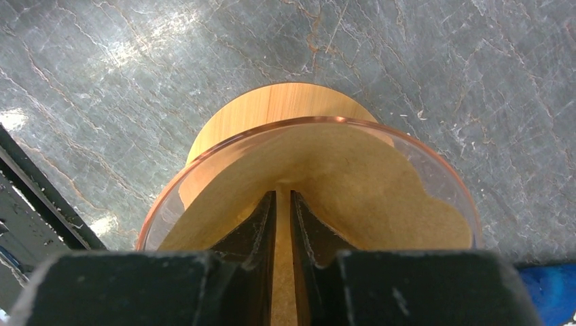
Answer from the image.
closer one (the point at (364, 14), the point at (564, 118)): The point at (364, 14).
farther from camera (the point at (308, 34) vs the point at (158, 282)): The point at (308, 34).
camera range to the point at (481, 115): 31 centimeters.
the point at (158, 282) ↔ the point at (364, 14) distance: 29 centimeters.
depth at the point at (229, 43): 27 centimeters.
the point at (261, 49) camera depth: 27 centimeters.
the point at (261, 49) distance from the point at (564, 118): 33 centimeters.
